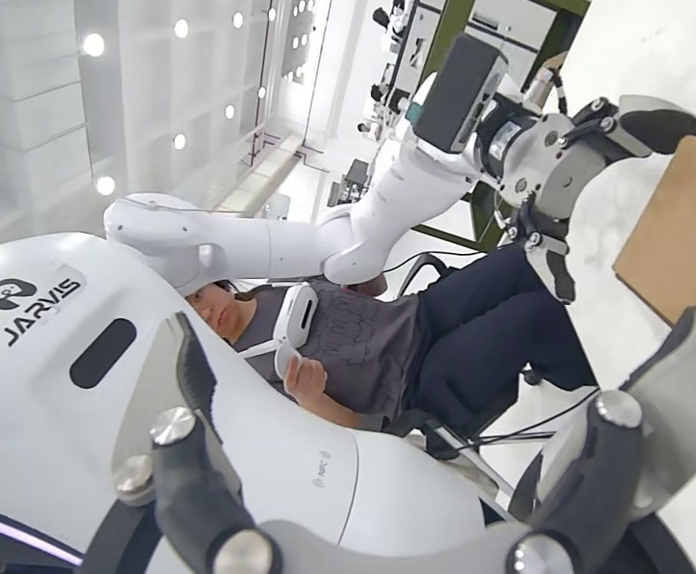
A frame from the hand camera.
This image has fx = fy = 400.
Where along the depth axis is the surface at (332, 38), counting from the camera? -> About 6233 mm from the camera.
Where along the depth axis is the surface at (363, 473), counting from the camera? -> About 422 mm from the camera.
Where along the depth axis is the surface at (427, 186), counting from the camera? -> About 443 mm from the camera.
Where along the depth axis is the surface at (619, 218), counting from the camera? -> About 330 mm from the camera.
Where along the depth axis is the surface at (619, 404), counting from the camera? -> About 68 mm from the camera.
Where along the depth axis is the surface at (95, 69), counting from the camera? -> About 4608 mm from the camera.
